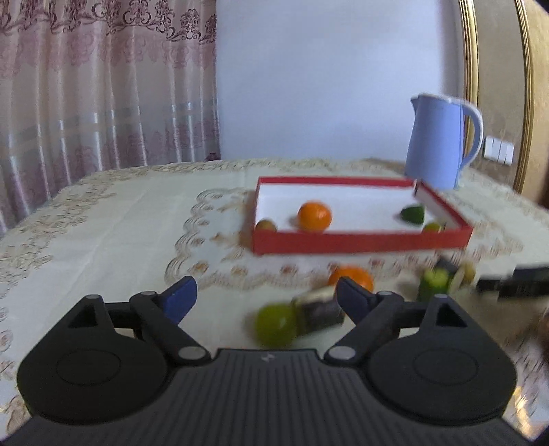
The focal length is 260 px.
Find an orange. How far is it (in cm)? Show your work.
Location: (313, 215)
Edge pixels: (297, 216), (331, 216)
Span in pixels = 331 - 297 = 34 px
True span ≈ 4.4 cm
Depth = focal length × true span / span in pixels = 260 × 4.4 / 34 = 33.6 cm
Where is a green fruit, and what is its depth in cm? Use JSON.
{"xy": [275, 321], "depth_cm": 16.9}
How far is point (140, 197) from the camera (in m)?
0.44
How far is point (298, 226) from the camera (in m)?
0.35
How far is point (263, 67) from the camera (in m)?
1.09
